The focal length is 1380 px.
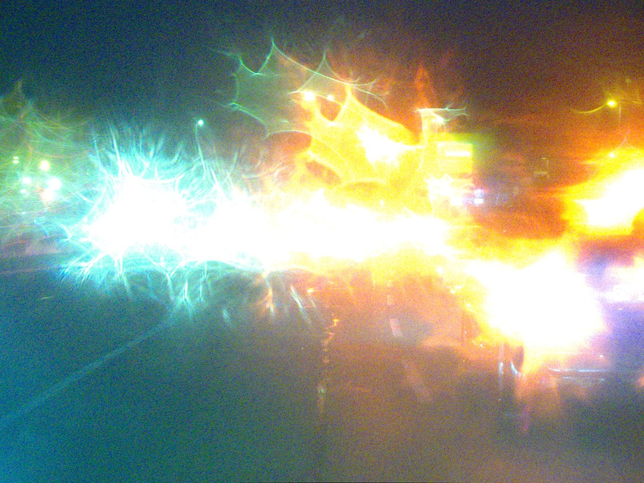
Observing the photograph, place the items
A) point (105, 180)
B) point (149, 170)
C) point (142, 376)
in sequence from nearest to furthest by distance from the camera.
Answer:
point (142, 376)
point (149, 170)
point (105, 180)

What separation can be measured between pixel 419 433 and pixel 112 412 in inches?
97.7

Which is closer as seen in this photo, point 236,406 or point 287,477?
point 287,477

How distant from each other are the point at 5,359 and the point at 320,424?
18.0ft

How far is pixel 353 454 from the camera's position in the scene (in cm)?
880

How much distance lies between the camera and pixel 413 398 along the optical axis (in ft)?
36.9

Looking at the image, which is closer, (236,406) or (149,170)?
(236,406)

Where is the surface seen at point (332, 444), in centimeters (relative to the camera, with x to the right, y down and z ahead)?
(7, 134, 918)

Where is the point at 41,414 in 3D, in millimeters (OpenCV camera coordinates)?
(-2091, 1281, 10328)

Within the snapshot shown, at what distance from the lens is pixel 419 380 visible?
12.5 metres

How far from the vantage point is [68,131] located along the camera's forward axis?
2323 inches

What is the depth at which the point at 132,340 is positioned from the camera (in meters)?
16.4

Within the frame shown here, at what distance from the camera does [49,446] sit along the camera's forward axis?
8946 millimetres

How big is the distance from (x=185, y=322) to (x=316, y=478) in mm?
11606

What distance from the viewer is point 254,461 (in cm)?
849

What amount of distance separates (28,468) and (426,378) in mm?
5380

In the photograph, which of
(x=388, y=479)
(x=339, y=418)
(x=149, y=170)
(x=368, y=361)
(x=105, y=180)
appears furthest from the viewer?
(x=105, y=180)

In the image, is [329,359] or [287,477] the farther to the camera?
[329,359]

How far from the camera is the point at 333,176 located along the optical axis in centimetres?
6426

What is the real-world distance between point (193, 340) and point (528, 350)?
24.0 feet

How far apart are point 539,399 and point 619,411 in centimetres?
52

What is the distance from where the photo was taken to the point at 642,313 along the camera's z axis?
9.17 meters

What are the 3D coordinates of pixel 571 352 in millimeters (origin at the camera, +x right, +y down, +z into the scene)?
(1663, 735, 9182)
